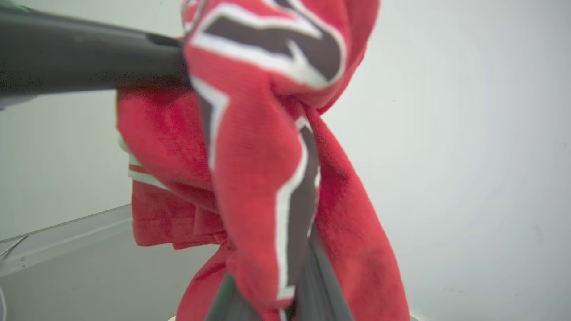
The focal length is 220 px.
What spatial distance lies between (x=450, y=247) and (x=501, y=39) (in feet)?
1.525

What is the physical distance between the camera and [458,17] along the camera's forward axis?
1.393ft

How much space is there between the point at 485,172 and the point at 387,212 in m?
0.240

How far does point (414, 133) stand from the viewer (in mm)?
526

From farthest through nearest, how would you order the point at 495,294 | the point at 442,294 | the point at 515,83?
the point at 442,294
the point at 495,294
the point at 515,83

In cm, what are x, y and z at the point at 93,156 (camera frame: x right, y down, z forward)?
(-51.2, -5.6, 56.6)

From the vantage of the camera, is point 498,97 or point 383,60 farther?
point 383,60

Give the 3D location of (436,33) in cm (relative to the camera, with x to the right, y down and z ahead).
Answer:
(33.2, -31.5, 45.5)

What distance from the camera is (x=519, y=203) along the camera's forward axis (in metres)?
0.428

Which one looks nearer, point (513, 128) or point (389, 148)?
point (513, 128)

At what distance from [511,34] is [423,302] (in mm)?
667

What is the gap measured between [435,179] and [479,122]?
15.0cm

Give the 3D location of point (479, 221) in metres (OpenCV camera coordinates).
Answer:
(0.447, 0.101, 0.478)

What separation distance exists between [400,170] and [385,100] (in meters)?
0.183

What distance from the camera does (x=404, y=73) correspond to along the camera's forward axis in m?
0.512

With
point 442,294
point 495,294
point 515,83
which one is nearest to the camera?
point 515,83

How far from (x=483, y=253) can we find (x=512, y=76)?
15.29 inches

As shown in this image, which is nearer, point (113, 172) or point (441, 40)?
point (441, 40)

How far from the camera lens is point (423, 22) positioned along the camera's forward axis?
1.526 feet

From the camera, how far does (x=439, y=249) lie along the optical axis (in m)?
0.544

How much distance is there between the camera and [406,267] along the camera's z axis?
1.990ft

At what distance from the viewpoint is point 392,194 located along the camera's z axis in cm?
59.0

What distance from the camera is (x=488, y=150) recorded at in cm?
44.3
